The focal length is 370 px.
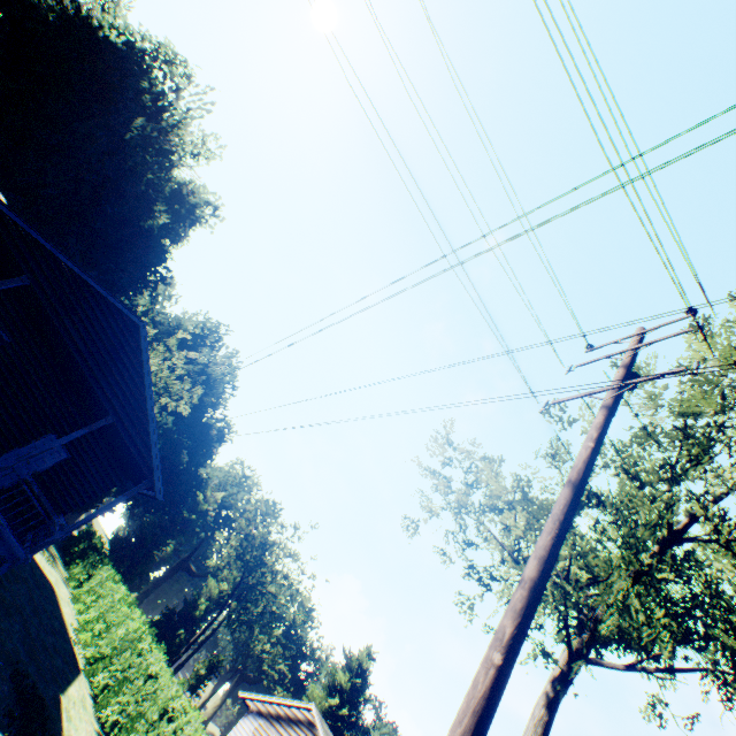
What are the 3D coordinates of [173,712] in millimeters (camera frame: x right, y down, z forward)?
(-5980, 10566, 11289)

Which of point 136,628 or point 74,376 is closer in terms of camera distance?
point 74,376

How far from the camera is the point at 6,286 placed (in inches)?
441

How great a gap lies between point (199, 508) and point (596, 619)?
82.3 meters

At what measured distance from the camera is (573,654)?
10.5 meters

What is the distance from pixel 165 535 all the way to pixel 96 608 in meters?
62.3

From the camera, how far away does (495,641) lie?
3055 mm

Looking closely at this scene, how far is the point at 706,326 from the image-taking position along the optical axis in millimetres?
11273

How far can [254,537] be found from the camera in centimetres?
5338

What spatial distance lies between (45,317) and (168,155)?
4917 cm

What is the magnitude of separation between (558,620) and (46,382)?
83.9 feet

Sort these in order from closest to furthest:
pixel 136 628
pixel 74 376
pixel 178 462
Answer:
pixel 74 376 < pixel 136 628 < pixel 178 462

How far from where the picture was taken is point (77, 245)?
46.9 metres

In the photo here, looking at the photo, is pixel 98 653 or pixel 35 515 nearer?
pixel 35 515

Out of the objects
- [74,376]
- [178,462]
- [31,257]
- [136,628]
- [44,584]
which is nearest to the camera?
[31,257]

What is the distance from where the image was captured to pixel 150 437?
12453mm

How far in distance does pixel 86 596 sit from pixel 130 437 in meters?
17.8

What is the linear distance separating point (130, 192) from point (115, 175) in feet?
6.34

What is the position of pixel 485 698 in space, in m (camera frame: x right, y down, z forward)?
(0.87, 2.45, 2.72)

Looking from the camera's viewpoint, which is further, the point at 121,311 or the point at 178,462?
the point at 178,462

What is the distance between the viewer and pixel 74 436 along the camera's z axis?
11516mm

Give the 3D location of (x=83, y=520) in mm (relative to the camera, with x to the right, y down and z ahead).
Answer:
(-8725, 4671, 11281)

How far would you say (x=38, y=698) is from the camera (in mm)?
9070
